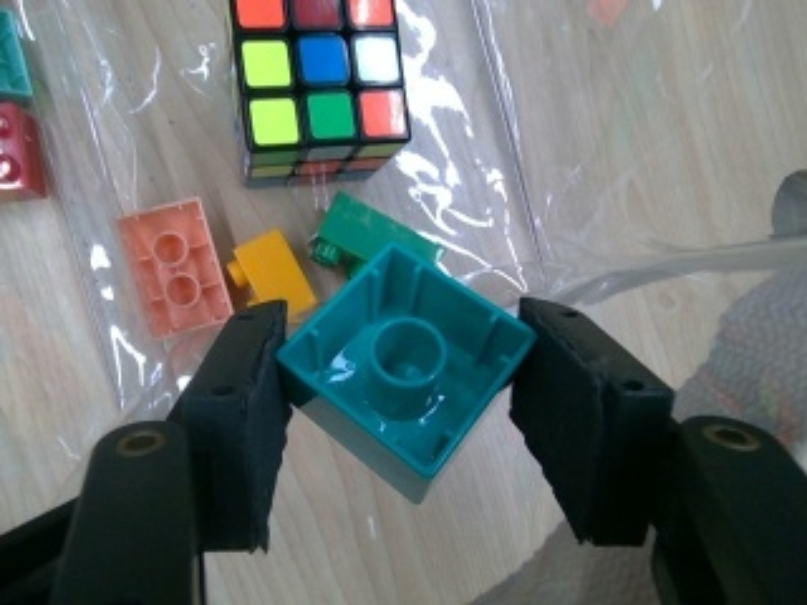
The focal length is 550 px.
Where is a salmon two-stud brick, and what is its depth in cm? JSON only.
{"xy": [177, 268], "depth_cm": 20.3}
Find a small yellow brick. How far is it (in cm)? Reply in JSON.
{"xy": [276, 270], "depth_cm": 20.1}
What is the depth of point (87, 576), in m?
0.047
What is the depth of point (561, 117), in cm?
26.0
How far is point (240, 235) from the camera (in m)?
0.230
